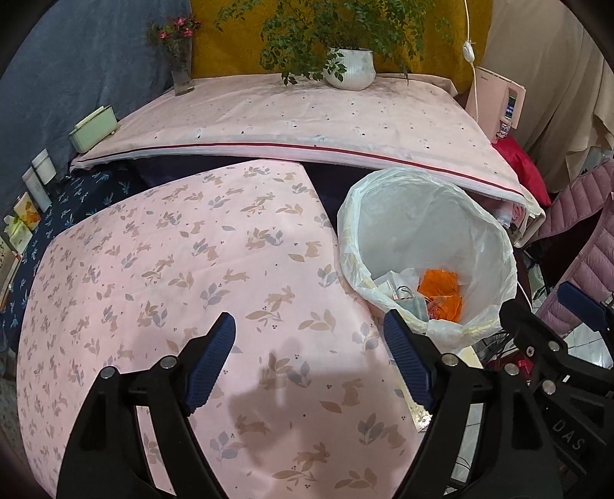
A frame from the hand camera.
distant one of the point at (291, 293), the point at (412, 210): point at (412, 210)
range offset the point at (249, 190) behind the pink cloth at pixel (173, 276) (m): 0.091
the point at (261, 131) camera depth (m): 0.381
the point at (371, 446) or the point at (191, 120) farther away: point at (191, 120)
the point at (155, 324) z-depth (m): 0.210
